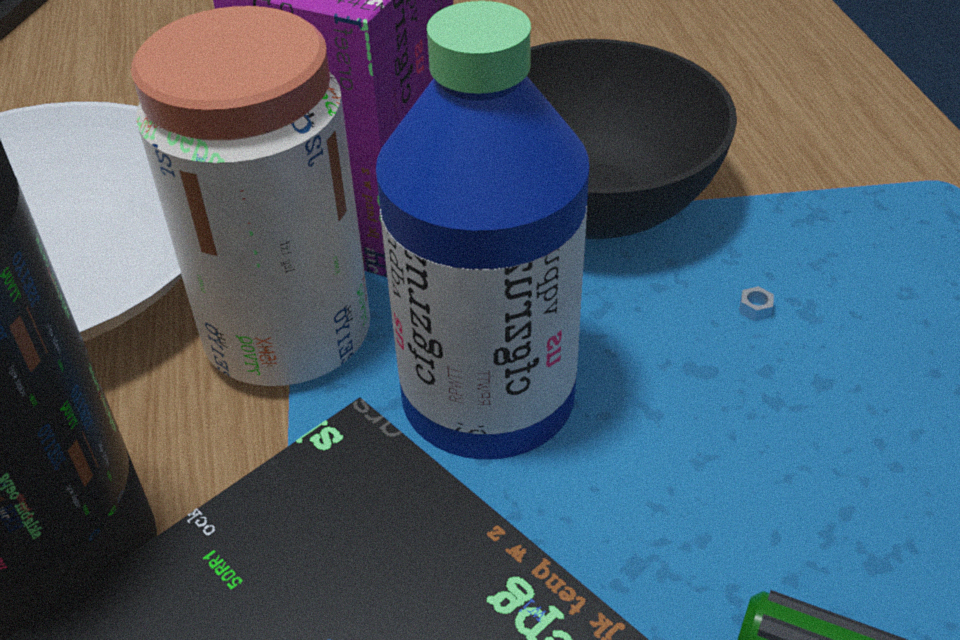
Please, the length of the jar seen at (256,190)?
Looks like 0.141 m.
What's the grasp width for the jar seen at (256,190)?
0.067 m wide.
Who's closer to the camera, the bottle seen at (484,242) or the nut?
The bottle is in front.
